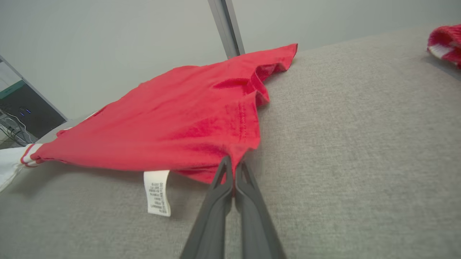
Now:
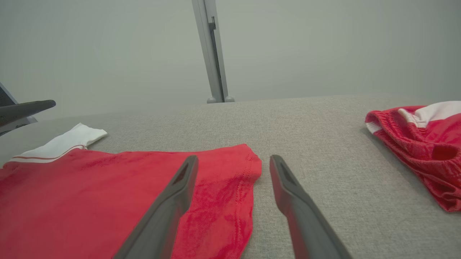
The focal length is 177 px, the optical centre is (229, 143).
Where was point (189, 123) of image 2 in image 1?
hidden
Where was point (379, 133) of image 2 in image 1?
[450, 55]
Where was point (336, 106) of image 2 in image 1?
[383, 41]
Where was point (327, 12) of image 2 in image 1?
out of view
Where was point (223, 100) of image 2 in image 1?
hidden
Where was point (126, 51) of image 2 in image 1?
[140, 37]
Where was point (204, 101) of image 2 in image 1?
hidden
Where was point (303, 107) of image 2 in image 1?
[339, 50]
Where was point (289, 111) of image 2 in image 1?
[322, 57]
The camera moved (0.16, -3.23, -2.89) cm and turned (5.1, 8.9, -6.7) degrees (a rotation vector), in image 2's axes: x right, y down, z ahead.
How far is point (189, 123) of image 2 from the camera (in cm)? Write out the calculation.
Same point in image 1: hidden, so can't triangulate
Depth ≈ 31.2 cm
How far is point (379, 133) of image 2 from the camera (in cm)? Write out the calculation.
Same point in image 1: (450, 55)
Lens distortion: too large to triangulate
Depth ≈ 21.6 cm
